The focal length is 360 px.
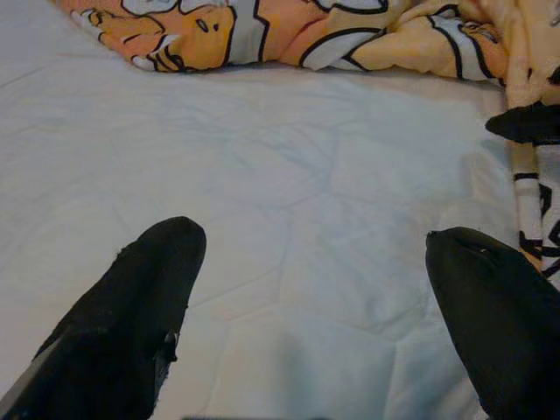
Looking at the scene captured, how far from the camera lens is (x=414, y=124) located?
0.363 m

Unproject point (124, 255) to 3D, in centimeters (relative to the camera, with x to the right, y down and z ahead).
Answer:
(-3.5, 1.0, 7.9)

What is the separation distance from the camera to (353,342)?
253mm

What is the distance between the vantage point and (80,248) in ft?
1.010

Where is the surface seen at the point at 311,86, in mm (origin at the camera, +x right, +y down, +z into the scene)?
(32, -147, 422)

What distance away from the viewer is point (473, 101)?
37.0cm

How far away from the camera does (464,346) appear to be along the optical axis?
3.12 inches

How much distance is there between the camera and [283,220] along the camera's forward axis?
1.006 feet

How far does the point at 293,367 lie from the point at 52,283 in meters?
0.205

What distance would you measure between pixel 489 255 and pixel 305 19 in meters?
0.399

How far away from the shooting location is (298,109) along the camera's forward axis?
1.304 ft

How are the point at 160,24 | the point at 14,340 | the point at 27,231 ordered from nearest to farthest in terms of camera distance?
1. the point at 14,340
2. the point at 27,231
3. the point at 160,24

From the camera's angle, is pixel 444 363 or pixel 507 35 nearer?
pixel 444 363

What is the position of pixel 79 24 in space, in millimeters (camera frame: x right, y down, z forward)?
(-354, -322, 613)

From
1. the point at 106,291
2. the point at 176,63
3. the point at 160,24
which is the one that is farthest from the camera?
the point at 160,24

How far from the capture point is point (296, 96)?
16.25 inches

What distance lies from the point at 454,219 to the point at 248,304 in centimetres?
18.2

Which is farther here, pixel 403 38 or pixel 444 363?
pixel 403 38

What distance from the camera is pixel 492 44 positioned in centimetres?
36.0

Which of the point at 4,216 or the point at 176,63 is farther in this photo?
the point at 176,63

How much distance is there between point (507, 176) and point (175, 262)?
0.319 m

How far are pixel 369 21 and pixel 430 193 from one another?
0.729 ft

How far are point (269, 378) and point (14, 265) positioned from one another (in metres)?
0.238
